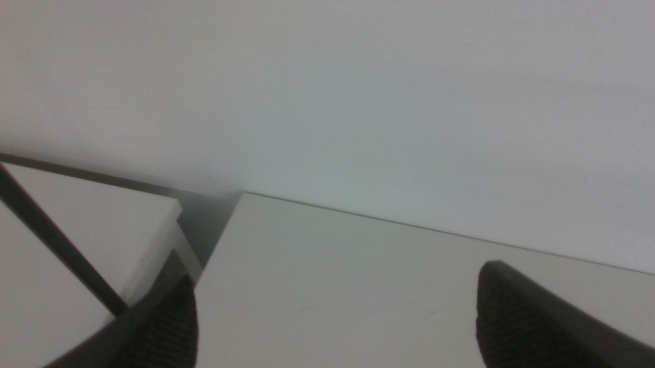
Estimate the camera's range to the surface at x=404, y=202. around 58.4 cm
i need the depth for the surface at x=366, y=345 around 52.3 cm
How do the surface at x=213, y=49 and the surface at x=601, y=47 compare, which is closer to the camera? the surface at x=601, y=47
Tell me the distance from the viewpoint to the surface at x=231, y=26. around 43.8 cm
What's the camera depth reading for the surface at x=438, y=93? around 43.3 cm
